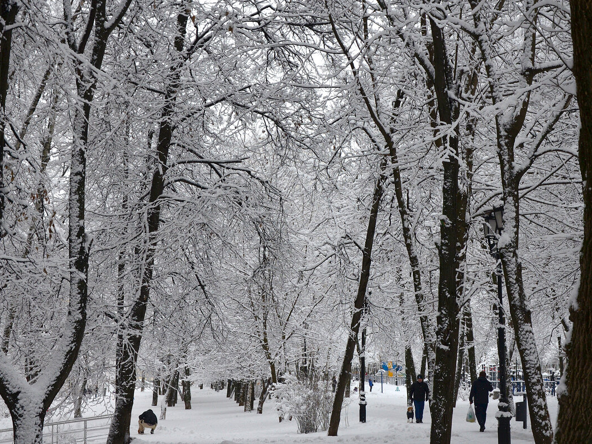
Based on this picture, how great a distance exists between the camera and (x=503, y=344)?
36.1 ft

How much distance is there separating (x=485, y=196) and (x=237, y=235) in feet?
19.3

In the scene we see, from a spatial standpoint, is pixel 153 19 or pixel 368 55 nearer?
pixel 368 55

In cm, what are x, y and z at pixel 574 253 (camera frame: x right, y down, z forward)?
(543, 61, 1093)

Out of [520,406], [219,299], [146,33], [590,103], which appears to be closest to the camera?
[590,103]

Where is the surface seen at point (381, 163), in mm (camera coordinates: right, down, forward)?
(1774, -1203, 11519)

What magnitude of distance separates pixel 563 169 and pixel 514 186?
11.2 ft

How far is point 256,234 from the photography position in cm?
1123

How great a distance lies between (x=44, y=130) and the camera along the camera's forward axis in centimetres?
856

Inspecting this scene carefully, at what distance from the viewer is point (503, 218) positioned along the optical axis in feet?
25.6

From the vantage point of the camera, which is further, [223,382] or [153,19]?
[223,382]

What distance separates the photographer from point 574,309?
3.84 metres

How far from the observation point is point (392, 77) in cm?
1061

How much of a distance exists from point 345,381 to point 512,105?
9804 mm

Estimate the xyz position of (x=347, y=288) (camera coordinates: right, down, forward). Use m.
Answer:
(1.49, 1.92, 16.04)

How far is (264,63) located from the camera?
11285 millimetres

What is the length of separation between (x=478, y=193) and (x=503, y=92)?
230 inches

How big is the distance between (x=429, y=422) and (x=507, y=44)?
41.1 ft

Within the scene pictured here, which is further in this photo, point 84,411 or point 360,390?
point 360,390

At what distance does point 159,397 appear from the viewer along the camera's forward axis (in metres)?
55.4

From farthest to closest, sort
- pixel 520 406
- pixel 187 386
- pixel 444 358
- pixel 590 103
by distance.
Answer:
pixel 187 386 > pixel 520 406 > pixel 444 358 > pixel 590 103

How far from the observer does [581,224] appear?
12.5 m

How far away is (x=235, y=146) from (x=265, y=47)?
189 inches
